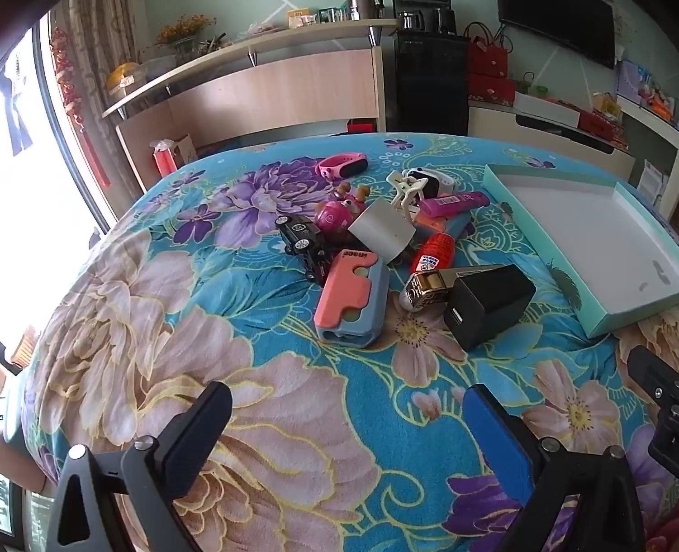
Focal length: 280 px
Camera distance of the black charger located at (490, 304)? Answer: 5.3in
closest to cam between the magenta pen located at (453, 204) and the black toy car located at (303, 244)? Answer: the black toy car
which is deeper the red tube located at (432, 252) or the surface at (356, 135) Answer: the surface at (356, 135)
Is the grey-white block located at (382, 229) at a shallower depth than the surface at (365, 90)? True or false? Answer: true
Is the surface at (127, 409) nearer than 3in to the camera or not? True or false? Answer: false
Is the surface at (216, 475) nearer the camera than the surface at (250, 90), or is it the reverse? Answer: the surface at (216, 475)
If you stretched a string from the black toy car located at (303, 244) straight to the magenta pen located at (453, 204), how long would it be? Answer: 5.5in
